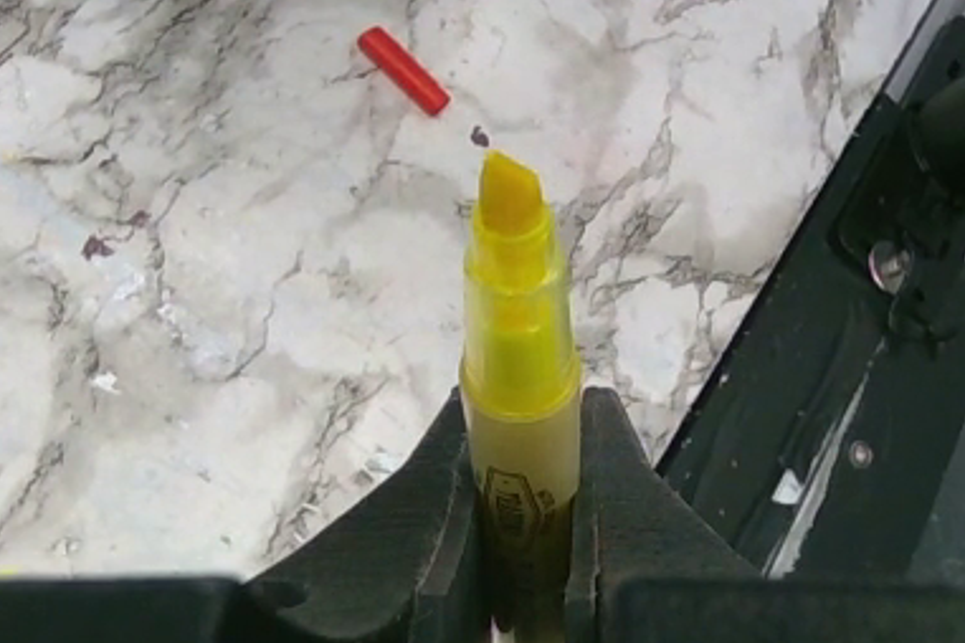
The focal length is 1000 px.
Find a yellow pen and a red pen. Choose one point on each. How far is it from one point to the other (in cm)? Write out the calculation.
Yellow pen: at (520, 360), depth: about 8.4 cm
Red pen: at (381, 49), depth: about 39.3 cm
Gap across the image: about 12.5 cm
Depth gap = 39.3 - 8.4 = 30.9 cm
Distance = sqrt(gap across the image^2 + depth gap^2) = sqrt(12.5^2 + 30.9^2) = 33.3 cm
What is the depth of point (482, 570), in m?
0.085
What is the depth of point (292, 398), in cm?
34.3
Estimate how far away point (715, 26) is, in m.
0.493
